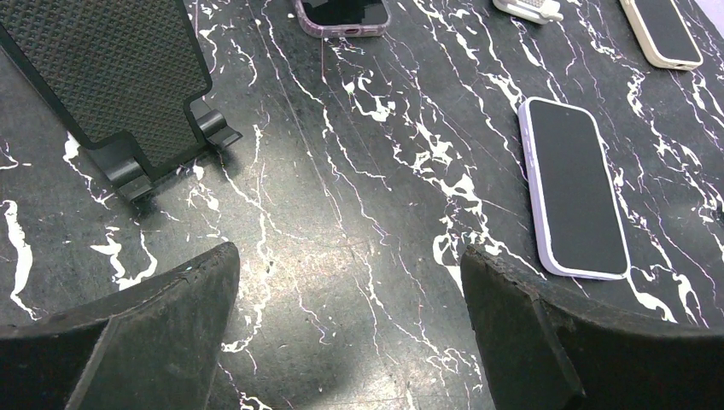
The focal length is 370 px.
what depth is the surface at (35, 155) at Around 197 mm.
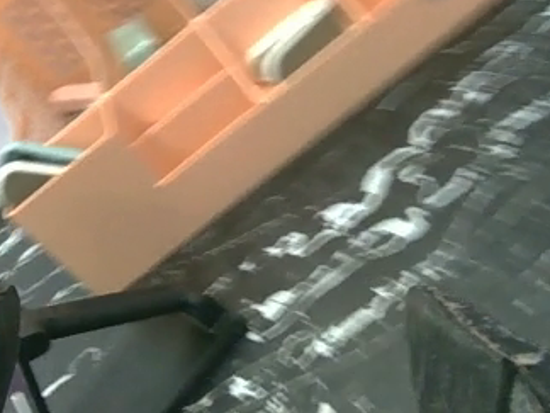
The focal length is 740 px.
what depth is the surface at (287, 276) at Around 396 mm.
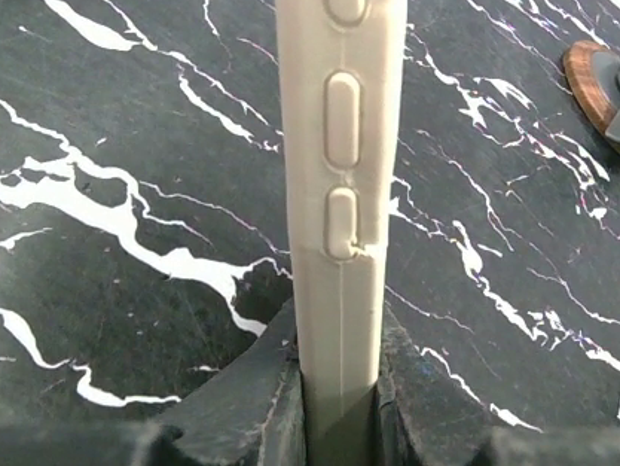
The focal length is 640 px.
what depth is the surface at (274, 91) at Around 212 mm.
